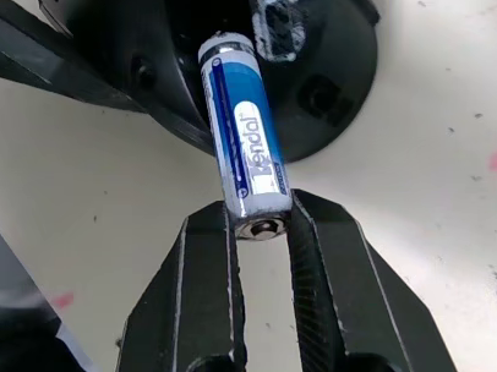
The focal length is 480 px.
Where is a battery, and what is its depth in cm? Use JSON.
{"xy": [257, 198], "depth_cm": 9.2}
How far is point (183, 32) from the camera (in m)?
0.12
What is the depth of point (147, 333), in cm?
6.4
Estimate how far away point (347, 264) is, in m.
0.07
